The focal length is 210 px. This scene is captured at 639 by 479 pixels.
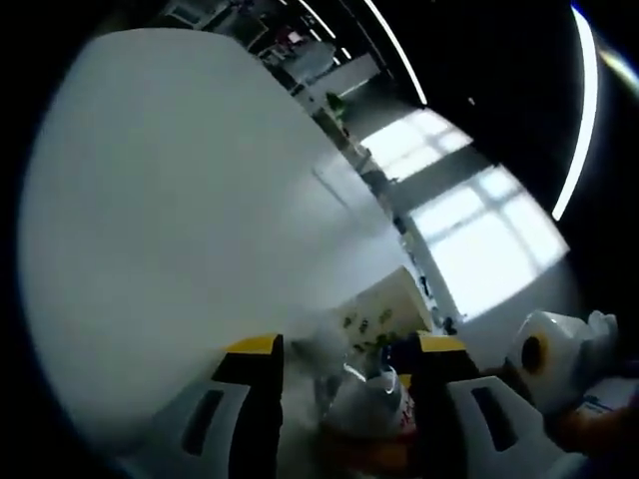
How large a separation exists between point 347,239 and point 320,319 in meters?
0.198

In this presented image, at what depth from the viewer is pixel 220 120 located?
177 millimetres

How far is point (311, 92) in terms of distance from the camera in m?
2.299

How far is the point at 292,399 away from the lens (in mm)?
102

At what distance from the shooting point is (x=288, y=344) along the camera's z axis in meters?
0.127

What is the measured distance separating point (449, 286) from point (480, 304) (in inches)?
18.22

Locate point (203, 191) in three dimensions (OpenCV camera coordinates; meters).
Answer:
(-0.097, -0.039, 0.123)

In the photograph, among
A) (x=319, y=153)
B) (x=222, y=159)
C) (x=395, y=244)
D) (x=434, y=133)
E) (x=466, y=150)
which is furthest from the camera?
(x=434, y=133)

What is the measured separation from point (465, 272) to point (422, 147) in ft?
7.668

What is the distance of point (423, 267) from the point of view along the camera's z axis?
256.4cm

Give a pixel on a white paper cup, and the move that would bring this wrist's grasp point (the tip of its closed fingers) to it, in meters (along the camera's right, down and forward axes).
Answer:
(384, 304), offset (0.035, -0.007, 0.026)

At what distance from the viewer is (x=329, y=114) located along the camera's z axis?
2.728 m

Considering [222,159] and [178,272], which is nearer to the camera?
[178,272]

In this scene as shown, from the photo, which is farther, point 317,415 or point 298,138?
point 298,138

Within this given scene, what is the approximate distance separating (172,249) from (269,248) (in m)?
0.084

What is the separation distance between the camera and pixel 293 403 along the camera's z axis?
0.329 feet

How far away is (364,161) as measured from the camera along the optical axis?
1397mm

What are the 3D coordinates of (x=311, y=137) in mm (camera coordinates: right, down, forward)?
(-84, -313, 546)
